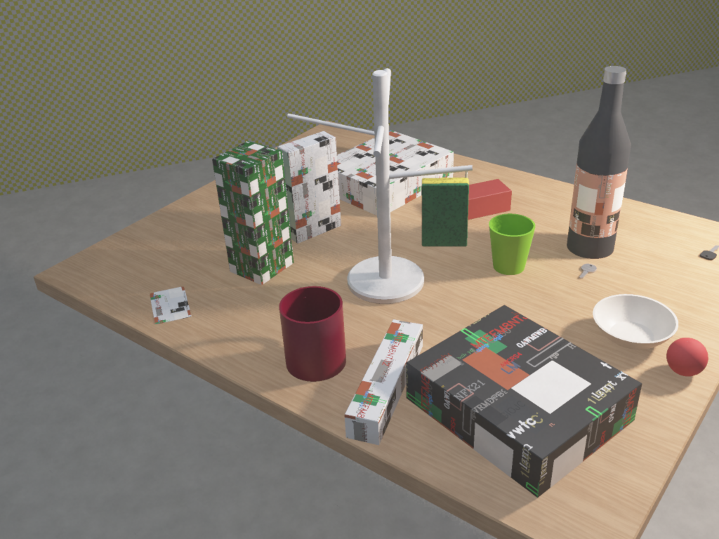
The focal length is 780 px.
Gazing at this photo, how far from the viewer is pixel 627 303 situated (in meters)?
1.113

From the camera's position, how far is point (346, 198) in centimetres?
144.4

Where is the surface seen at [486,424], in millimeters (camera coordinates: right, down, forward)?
(144, 176, 880)

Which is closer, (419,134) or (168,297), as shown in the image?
(168,297)

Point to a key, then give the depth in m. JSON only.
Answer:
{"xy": [709, 253], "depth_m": 1.247}

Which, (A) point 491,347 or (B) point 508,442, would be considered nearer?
(B) point 508,442

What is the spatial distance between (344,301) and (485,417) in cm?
36.8

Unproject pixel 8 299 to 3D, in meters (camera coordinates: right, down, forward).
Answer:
(-1.221, 0.104, 2.696)

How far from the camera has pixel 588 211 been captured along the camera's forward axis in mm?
1214

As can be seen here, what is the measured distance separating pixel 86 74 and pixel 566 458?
2.920 meters

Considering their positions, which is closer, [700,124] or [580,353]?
[580,353]

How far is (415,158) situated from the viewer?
4.801 ft

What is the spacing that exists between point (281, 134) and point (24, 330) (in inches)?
62.19

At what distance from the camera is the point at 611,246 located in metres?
1.252

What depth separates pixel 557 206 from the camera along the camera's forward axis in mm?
1404

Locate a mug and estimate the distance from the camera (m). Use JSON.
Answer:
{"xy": [314, 340], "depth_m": 0.996}

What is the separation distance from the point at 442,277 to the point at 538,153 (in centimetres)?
242.8

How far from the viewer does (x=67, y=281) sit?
4.144 ft

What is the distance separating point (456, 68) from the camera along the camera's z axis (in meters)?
3.796
